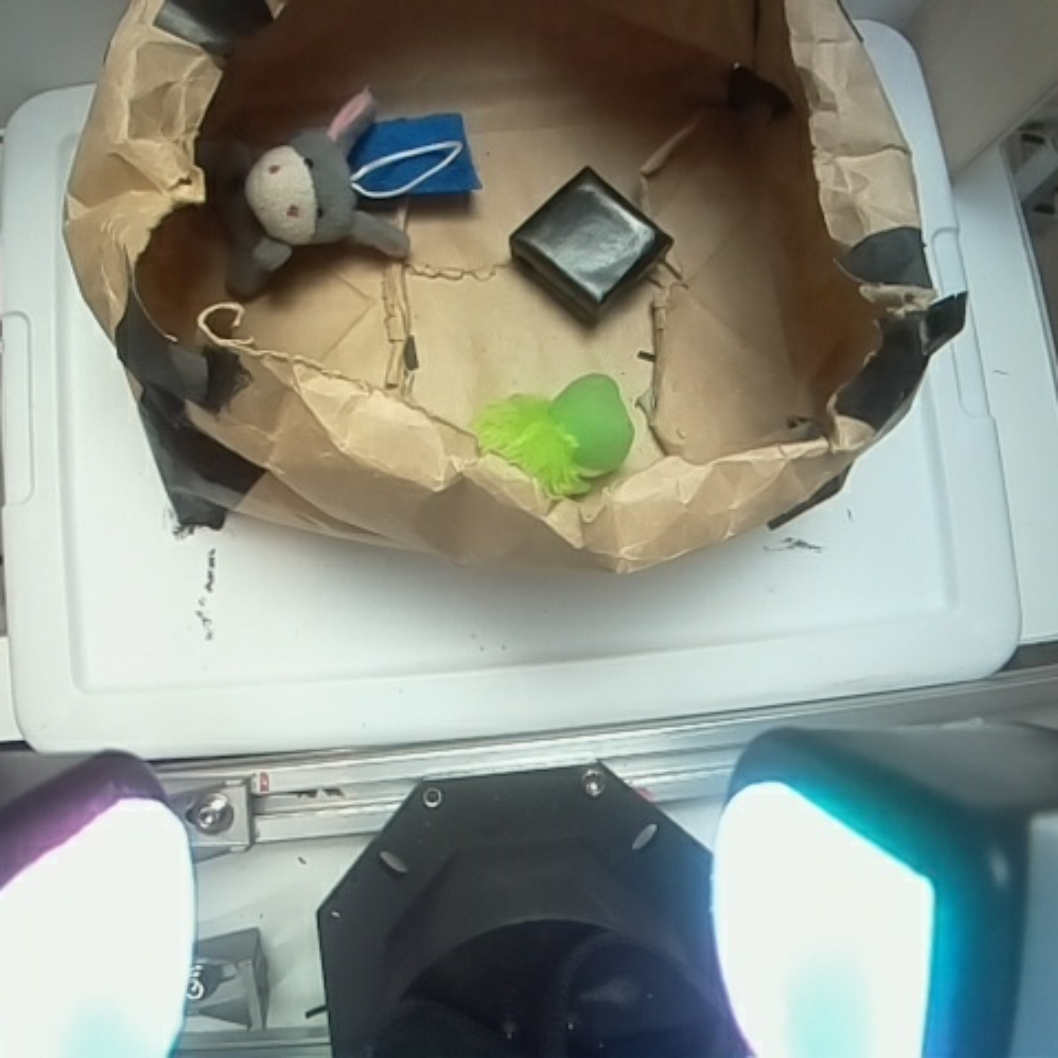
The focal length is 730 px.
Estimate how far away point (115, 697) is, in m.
0.28
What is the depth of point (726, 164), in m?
0.30
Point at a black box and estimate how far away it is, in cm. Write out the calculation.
Location: (589, 243)
Edge pixels: (546, 287), (631, 203)
Apparent size = sqrt((631 - 546)^2 + (287 - 203)^2) = 120 px
Physical size ≈ 4.5 cm
Distance = focal length * physical size / apparent size = 730 * 4.5 / 120 = 27.4 cm
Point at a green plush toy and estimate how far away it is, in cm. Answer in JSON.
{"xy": [567, 430], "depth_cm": 26.5}
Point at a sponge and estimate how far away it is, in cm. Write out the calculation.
Location: (411, 148)
Edge pixels: (410, 117), (417, 196)
Apparent size = sqrt((417 - 410)^2 + (196 - 117)^2) = 79 px
Physical size ≈ 3.1 cm
Distance = focal length * physical size / apparent size = 730 * 3.1 / 79 = 28.6 cm
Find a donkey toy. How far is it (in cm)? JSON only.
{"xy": [296, 197], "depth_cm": 25.7}
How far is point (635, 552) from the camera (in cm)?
19.0
